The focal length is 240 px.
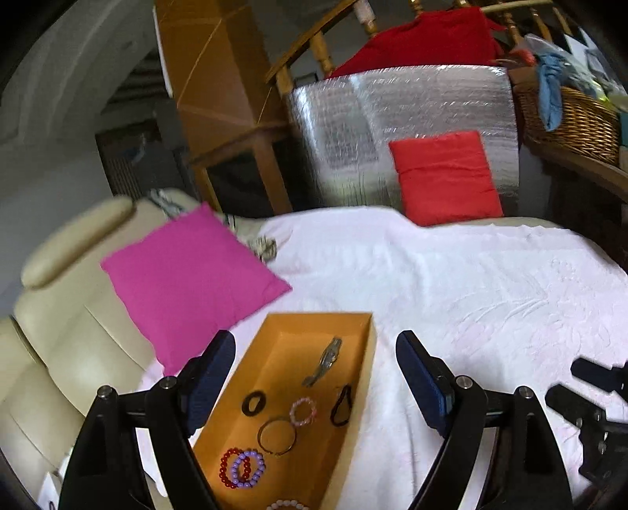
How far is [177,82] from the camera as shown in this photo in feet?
2.328

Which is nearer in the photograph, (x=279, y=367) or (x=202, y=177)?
(x=279, y=367)

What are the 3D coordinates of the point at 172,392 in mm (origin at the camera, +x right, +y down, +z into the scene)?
(-51, 44, 68)

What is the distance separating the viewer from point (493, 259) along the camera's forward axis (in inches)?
17.77

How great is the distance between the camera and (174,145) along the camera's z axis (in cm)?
373.8

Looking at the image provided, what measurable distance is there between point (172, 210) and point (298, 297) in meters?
0.635

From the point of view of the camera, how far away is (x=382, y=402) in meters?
0.292

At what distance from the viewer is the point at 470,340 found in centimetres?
31.7

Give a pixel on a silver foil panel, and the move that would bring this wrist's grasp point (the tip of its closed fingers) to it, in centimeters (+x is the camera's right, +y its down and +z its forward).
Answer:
(373, 130), offset (24.9, -61.4, 72.6)

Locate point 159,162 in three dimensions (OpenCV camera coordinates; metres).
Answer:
(-2.673, -1.869, 3.270)

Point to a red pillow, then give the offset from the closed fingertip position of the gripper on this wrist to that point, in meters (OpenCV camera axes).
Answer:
(446,177), offset (0.485, -0.374, 0.608)

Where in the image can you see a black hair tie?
(342,405)

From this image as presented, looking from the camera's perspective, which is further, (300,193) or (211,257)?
(300,193)

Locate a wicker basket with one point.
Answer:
[573, 122]

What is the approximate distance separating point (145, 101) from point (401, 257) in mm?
4795

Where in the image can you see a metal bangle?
(277, 434)

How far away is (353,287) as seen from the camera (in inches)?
21.39

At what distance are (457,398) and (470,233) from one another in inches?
26.15

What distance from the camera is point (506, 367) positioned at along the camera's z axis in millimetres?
249

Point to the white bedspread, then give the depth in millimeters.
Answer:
(471,283), 420 millimeters

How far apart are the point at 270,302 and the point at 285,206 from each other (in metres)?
0.518

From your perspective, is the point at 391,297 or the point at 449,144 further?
the point at 449,144

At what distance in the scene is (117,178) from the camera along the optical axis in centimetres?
278.0
